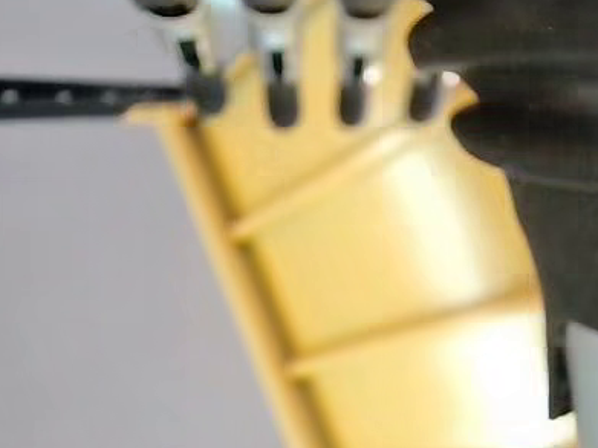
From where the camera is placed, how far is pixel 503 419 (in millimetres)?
183

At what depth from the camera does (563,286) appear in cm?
7.2

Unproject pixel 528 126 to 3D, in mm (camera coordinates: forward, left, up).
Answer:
(61, -31, 13)

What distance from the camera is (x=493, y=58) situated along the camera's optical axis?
0.057 m

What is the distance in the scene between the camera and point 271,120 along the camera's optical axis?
16.1 centimetres

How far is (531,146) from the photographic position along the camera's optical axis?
61 millimetres

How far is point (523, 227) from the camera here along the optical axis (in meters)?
0.077

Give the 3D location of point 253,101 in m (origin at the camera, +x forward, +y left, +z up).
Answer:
(0.204, 0.020, 0.055)

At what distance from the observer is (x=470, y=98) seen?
0.108 m

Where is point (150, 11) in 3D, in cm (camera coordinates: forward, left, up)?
(12.0, 3.8, 5.6)

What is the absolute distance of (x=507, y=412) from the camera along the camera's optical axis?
0.181 metres

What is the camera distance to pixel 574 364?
7.6 centimetres
